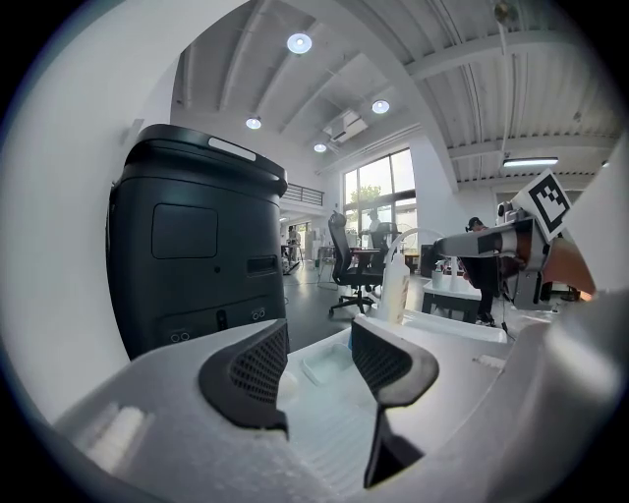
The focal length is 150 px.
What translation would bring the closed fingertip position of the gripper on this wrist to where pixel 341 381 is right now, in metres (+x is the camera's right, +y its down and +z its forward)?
(0.047, 0.237, 0.146)

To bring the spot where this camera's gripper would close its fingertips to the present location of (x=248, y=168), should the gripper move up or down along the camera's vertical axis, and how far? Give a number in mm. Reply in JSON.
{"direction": "up", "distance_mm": 276}

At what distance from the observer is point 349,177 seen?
6128mm

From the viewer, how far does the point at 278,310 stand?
1.680 ft

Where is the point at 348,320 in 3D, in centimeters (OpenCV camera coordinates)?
(33.7, 76.0, 144.2)

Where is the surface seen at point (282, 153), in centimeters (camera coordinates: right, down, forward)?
(-137.7, -388.4, 539.1)

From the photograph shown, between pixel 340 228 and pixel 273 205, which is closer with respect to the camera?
pixel 273 205

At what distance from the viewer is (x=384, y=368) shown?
0.058 metres

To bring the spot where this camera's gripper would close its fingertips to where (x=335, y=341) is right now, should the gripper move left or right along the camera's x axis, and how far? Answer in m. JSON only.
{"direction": "right", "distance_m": 0.047}

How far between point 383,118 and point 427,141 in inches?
66.71

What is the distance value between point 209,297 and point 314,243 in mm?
5343

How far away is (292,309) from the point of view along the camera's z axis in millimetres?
1744

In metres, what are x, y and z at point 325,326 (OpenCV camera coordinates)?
(0.094, 0.774, 1.359)

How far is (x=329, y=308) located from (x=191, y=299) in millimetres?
1676

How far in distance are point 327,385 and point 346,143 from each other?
268.87 inches

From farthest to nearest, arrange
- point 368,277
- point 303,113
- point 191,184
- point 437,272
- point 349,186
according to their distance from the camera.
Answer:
point 349,186, point 303,113, point 368,277, point 437,272, point 191,184

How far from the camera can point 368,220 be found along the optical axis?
18.291 feet

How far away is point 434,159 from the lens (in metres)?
3.149

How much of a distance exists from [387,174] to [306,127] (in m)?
3.555

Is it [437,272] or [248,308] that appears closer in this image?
[248,308]

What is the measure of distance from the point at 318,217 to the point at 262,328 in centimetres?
692.1

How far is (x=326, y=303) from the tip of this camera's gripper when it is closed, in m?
1.963

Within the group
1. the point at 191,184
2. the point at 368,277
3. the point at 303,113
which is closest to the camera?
the point at 191,184

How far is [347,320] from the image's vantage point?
1.442 metres

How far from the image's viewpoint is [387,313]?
39.5 centimetres

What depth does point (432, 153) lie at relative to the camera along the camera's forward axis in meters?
3.157

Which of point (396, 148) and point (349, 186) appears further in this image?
point (349, 186)
